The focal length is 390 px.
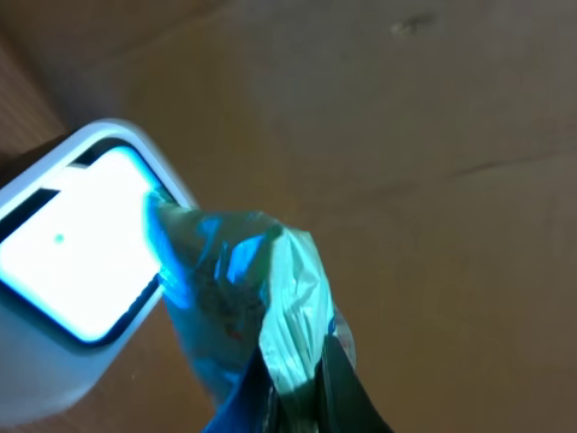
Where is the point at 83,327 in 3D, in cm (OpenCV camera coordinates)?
(-8.7, 4.7, 16.8)

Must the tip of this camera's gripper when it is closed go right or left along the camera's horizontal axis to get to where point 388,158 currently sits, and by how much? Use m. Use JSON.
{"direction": "right", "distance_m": 0.062}

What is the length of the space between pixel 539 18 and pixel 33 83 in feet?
0.950

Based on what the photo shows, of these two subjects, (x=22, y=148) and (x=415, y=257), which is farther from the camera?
(x=415, y=257)

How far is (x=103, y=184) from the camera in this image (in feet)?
0.574

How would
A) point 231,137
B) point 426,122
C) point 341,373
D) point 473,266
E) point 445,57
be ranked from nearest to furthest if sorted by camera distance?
point 341,373 < point 445,57 < point 426,122 < point 231,137 < point 473,266

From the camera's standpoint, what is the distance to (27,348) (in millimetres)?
152

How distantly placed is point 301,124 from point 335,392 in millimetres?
199

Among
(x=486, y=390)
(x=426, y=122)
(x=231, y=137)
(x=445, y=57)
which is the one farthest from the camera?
(x=486, y=390)

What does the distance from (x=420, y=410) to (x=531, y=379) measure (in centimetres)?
11.9

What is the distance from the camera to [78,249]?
167 mm

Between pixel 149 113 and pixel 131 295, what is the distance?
0.128 meters

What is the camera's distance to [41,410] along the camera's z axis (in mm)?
170

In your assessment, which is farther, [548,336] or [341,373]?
[548,336]

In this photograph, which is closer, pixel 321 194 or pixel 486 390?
pixel 321 194

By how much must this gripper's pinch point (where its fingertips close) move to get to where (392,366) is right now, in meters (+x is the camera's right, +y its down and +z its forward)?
(0.099, 0.111, 0.281)

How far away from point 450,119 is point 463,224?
0.079 meters

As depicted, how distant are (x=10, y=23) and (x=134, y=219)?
0.154 m

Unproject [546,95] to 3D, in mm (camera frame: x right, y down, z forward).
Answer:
(141, -66, 207)

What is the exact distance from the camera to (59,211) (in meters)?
0.161

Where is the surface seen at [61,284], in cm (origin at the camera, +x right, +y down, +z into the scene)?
(-9.3, 2.8, 16.1)

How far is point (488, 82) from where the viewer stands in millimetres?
208

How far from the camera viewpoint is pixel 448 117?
0.735ft

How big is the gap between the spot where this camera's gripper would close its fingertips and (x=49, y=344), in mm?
117

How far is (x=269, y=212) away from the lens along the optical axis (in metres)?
0.289

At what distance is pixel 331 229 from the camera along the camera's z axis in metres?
0.289

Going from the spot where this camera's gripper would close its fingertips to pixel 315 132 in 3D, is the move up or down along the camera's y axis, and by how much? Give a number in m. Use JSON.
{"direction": "up", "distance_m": 0.087}
